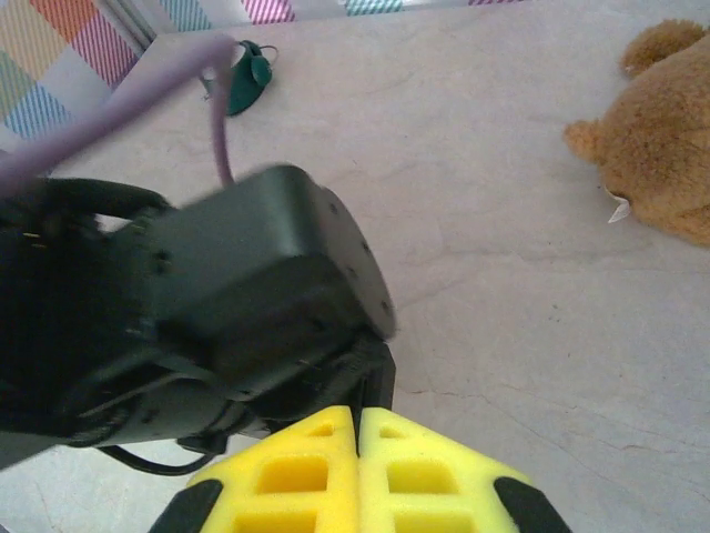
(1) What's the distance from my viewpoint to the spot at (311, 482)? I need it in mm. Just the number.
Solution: 72
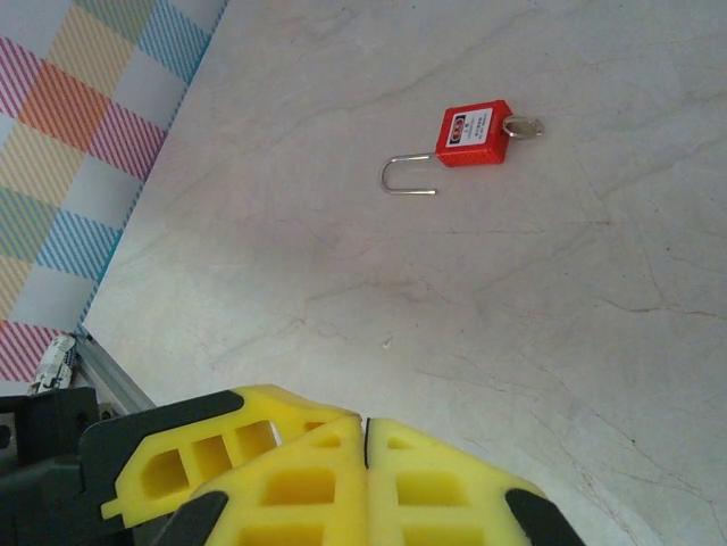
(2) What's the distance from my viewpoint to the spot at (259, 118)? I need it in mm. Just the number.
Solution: 522
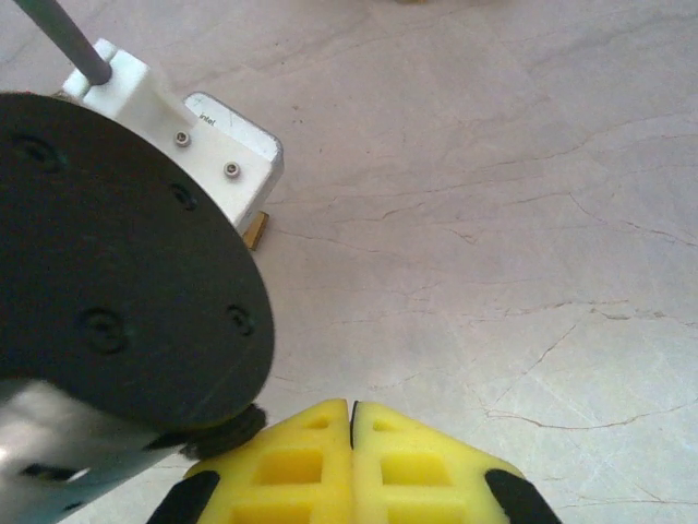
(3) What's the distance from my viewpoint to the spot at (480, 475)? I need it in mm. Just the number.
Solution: 62
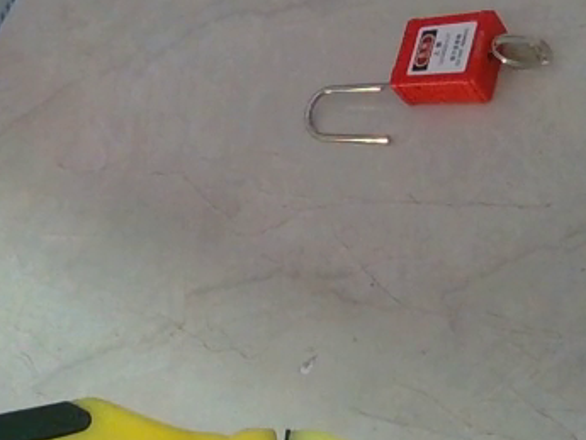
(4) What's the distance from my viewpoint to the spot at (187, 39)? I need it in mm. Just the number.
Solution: 471
